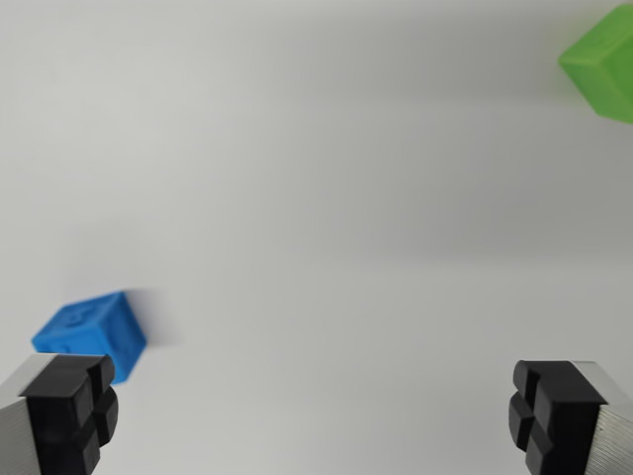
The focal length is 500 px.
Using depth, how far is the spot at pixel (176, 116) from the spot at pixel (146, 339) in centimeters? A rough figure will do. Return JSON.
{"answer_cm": 19}
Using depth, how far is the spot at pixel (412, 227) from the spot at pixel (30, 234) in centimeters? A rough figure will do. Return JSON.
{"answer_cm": 30}
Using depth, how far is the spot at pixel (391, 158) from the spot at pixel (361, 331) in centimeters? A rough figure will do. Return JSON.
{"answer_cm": 15}
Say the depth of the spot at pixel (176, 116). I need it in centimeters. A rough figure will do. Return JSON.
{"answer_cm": 36}
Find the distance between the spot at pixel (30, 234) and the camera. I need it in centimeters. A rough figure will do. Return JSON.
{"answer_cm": 39}
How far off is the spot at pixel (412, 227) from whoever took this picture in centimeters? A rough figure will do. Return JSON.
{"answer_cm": 40}
